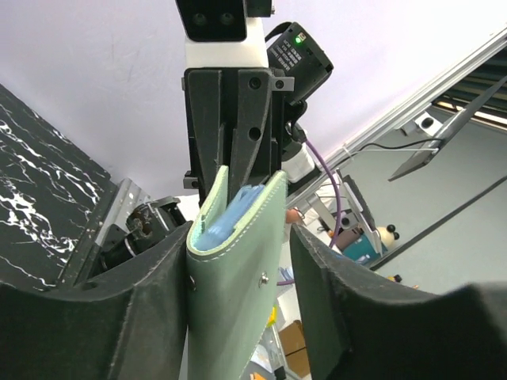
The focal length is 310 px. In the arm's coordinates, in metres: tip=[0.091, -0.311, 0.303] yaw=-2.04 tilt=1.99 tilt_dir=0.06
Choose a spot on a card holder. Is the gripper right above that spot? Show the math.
Card holder: pixel (238, 317)
Spot straight below the gripper: (243, 230)
Offset right in the image ≈ 0.022 m
Offset up in the image ≈ -0.025 m
Image right, in the arm's axes = (cos(yaw), sin(yaw)) = (cos(-2.04), sin(-2.04)) = (-0.452, -0.892)
Image up, in the arm's axes = (-sin(yaw), cos(yaw)) = (0.892, -0.452)
Move = offset right × image right + offset up × image up = 0.022 × (-0.452, -0.892) + (-0.025) × (0.892, -0.452) = (-0.032, -0.008) m
Goal = tip + move = (0.091, -0.311) + (-0.032, -0.008) = (0.059, -0.319) m
Length of the move = √((-0.032)² + (-0.008)²) = 0.033 m
Lined up (within 0.02 m)? 0.033 ≥ 0.02, so no
